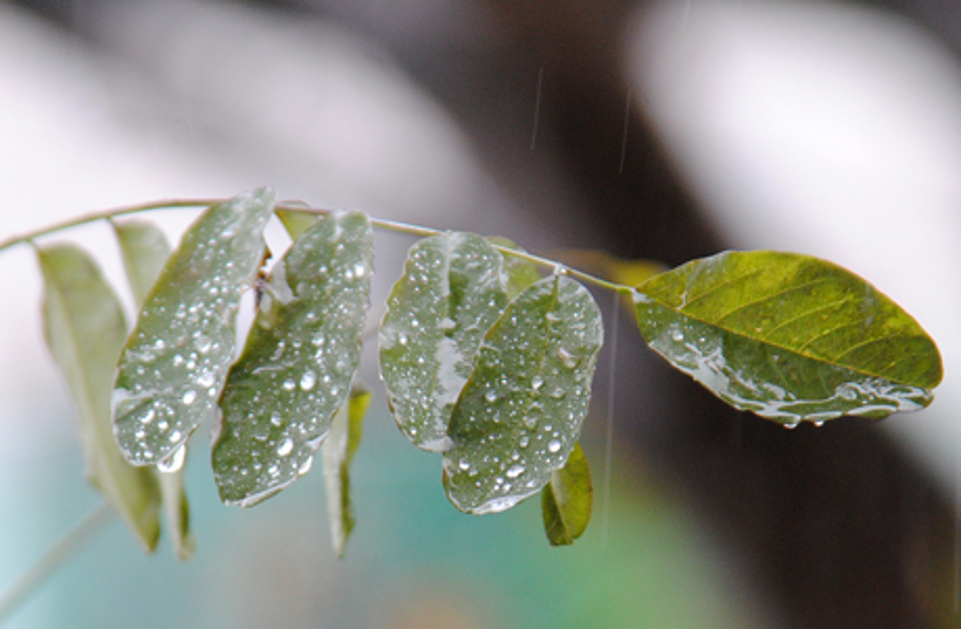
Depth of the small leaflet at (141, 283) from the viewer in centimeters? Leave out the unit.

10.1

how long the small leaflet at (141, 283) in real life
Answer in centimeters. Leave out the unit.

4.1

